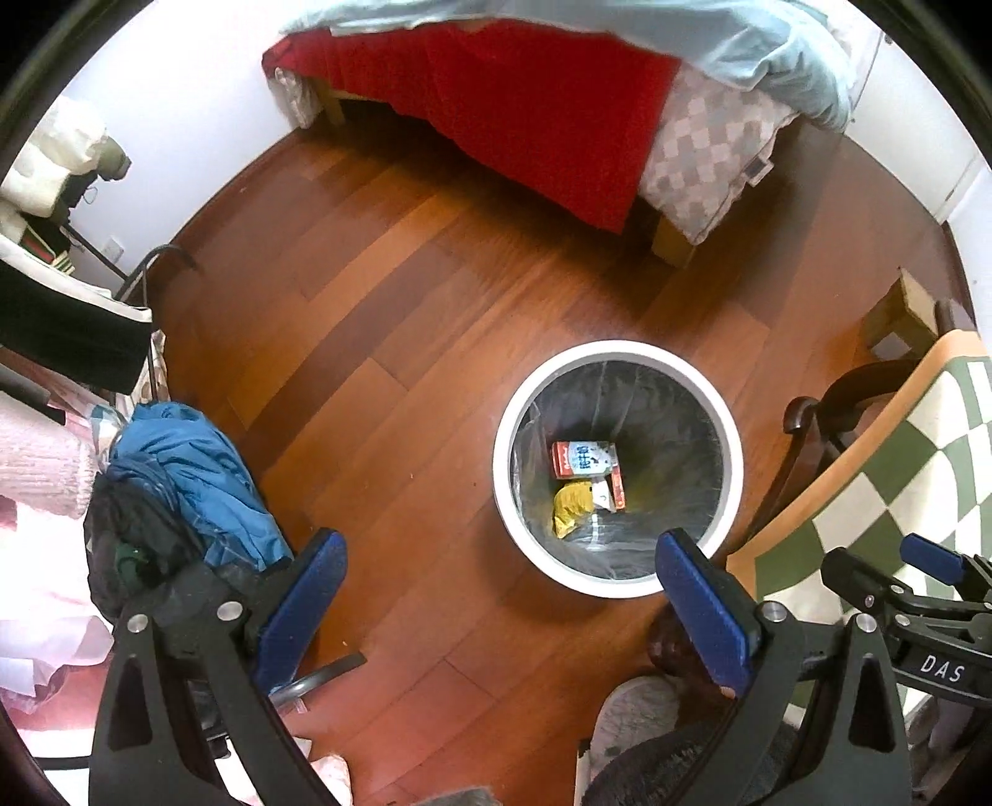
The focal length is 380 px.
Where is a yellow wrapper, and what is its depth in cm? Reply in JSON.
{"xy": [571, 506], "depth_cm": 51.5}
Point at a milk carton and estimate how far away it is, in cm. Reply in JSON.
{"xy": [583, 459], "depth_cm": 51.7}
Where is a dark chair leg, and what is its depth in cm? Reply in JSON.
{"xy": [813, 422], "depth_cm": 51.4}
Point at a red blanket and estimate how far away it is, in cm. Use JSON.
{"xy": [527, 93], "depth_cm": 49.2}
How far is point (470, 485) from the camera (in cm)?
61.5
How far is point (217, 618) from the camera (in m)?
0.059
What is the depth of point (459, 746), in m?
0.473
